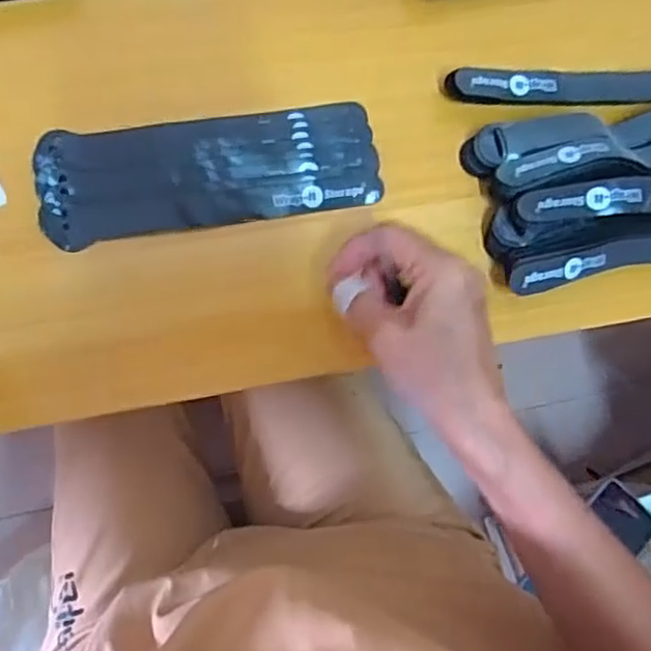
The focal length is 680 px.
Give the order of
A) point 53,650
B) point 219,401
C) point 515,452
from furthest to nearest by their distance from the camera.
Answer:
point 219,401, point 53,650, point 515,452

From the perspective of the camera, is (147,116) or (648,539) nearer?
(147,116)

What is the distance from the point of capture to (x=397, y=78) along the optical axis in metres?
0.445

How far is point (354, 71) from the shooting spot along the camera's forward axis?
441 millimetres

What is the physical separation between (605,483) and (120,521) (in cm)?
54.2

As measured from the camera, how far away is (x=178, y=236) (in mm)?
419

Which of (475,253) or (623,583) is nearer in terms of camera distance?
(623,583)

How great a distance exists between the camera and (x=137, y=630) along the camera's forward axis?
0.394m

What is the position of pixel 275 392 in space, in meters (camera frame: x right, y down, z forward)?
(-0.037, 0.049, 0.497)

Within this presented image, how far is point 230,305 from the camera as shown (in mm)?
430

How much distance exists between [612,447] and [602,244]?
63.3 centimetres

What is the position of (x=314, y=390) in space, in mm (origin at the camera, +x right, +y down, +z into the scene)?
(-8, 47, 490)

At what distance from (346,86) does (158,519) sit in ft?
1.046

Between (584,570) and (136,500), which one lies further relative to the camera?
(136,500)

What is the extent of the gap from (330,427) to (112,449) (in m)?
0.153

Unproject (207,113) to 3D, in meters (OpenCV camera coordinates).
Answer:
(-0.073, -0.131, 0.422)

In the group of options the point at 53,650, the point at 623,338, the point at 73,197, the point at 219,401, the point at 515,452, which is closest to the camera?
the point at 515,452

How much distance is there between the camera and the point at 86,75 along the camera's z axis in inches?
16.38

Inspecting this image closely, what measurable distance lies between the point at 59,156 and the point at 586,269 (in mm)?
322

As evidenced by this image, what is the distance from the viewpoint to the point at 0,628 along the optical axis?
2.379ft

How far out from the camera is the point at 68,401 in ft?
1.310

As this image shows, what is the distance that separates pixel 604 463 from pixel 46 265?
2.709 ft

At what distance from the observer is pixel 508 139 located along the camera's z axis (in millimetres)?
422
